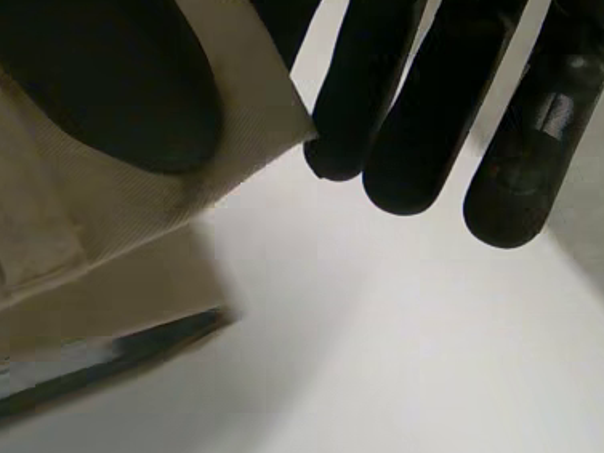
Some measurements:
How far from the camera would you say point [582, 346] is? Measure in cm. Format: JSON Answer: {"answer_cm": 46}
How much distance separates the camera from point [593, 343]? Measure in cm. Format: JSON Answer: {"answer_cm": 48}
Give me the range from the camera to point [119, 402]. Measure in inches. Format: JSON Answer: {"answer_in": 8}
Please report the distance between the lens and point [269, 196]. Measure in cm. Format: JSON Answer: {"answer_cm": 31}
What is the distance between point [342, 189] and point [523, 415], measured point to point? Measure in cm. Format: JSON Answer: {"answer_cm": 16}
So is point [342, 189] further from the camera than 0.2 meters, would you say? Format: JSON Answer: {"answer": true}
